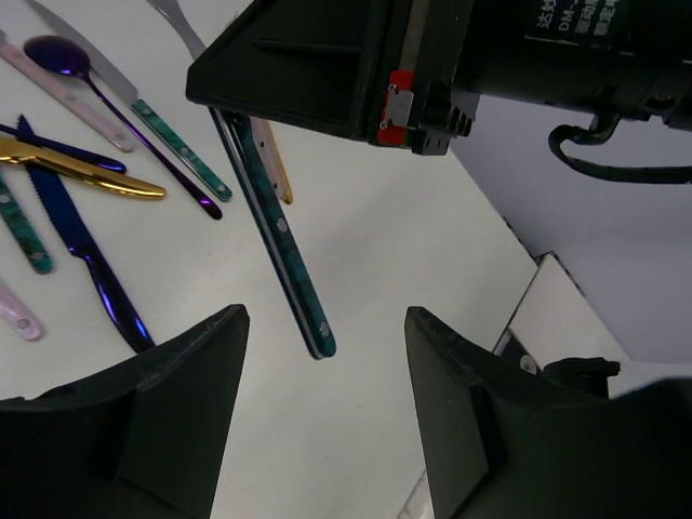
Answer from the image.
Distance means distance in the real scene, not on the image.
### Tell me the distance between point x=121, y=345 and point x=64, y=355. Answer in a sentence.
The direct distance between point x=121, y=345 and point x=64, y=355 works out to 3.5 cm.

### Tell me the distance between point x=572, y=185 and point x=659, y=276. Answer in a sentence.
The direct distance between point x=572, y=185 and point x=659, y=276 works out to 17.6 cm.

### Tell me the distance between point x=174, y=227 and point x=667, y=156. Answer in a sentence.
The direct distance between point x=174, y=227 and point x=667, y=156 works out to 56.0 cm.

